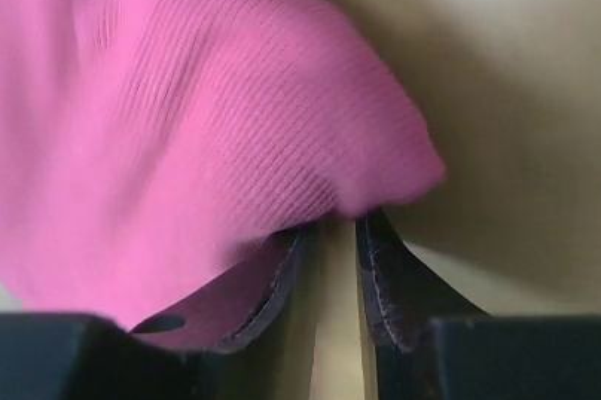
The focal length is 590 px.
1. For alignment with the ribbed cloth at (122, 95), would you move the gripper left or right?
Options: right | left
left
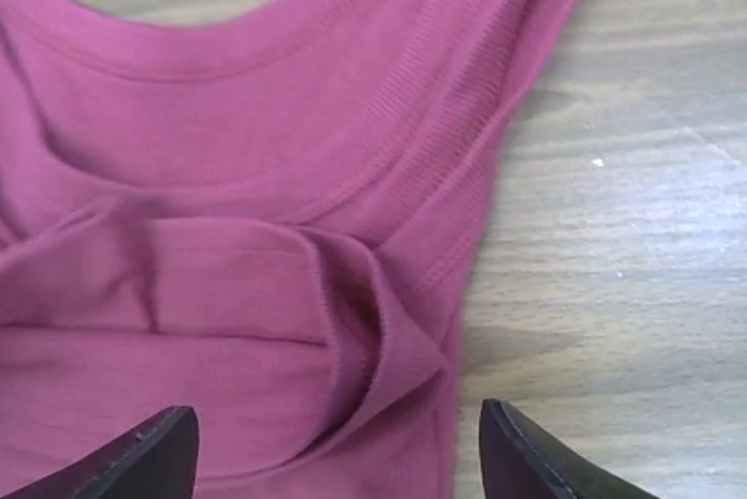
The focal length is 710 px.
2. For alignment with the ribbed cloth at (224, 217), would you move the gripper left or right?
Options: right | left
left
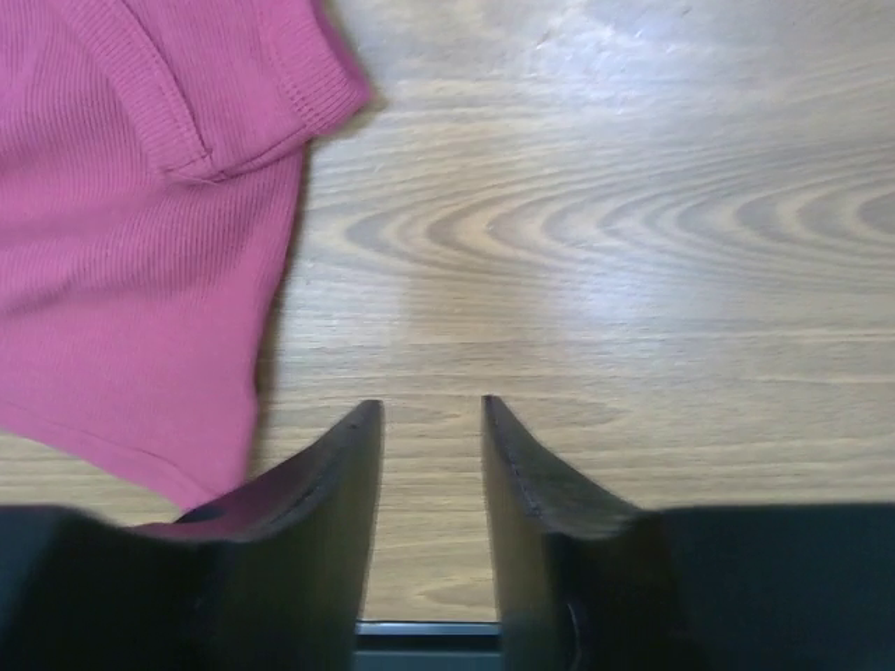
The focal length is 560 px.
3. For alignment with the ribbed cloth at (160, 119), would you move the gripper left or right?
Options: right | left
left
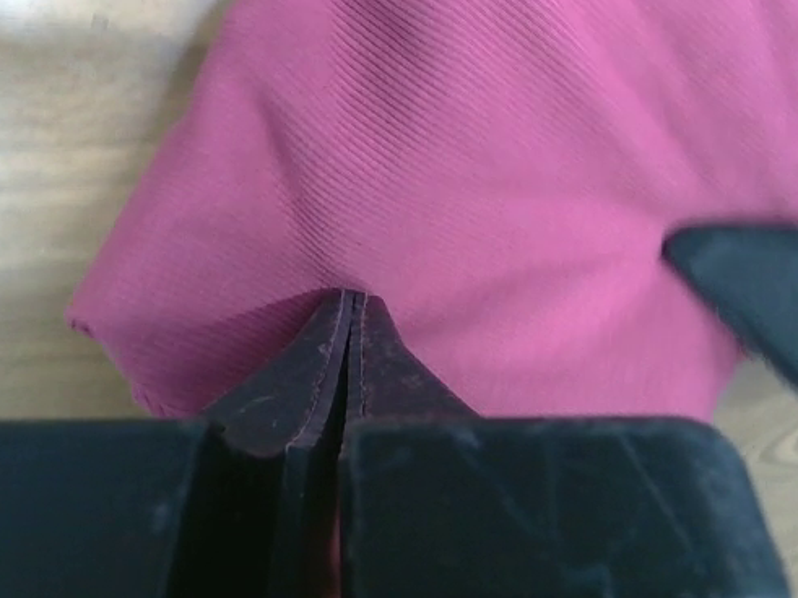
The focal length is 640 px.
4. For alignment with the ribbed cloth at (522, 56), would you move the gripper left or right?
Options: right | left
right
